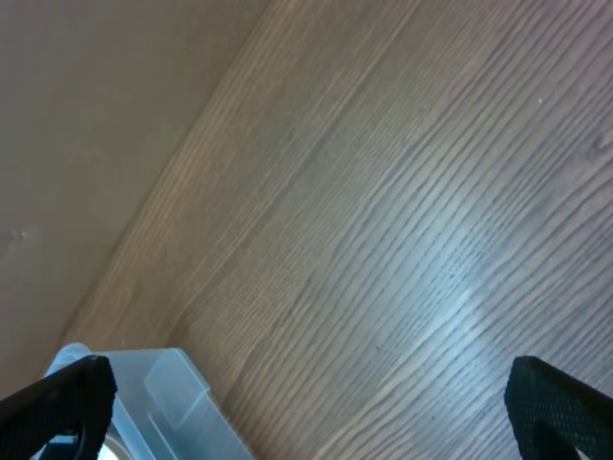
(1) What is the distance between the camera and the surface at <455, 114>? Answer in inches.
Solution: Somewhere near 15 in.
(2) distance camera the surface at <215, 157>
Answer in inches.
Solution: Depth: 20 in.
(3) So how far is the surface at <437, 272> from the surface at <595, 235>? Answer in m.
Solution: Around 0.12 m, point to point.
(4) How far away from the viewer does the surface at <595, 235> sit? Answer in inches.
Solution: Estimated at 12 in.
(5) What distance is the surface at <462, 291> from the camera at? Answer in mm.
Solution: Maybe 355 mm.
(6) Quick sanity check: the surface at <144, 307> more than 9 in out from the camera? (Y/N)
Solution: Y
